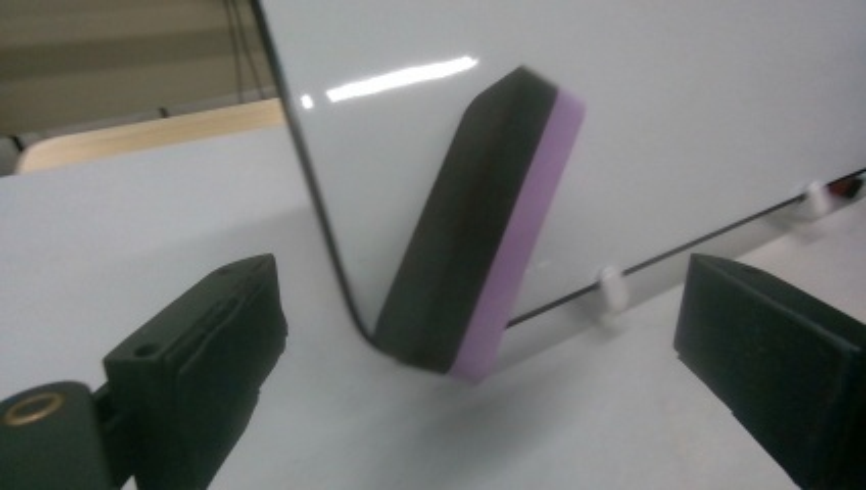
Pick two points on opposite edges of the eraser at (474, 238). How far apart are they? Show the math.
Real size ~ 10.4 cm
Endpoints: (423, 368), (540, 76)
Size in the image = sqrt((540 - 423)**2 + (368 - 76)**2) = 315 px
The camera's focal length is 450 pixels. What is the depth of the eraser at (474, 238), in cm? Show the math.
Depth = focal length * real size / size in the image = 450 * 10.4 / 315 = 14.9 cm
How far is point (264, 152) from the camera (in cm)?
33.6
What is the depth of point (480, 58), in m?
0.195
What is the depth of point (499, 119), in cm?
15.0
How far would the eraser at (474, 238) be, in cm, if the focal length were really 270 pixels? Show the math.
Depth = focal length * real size / size in the image = 270 * 10.4 / 315 = 8.9 cm
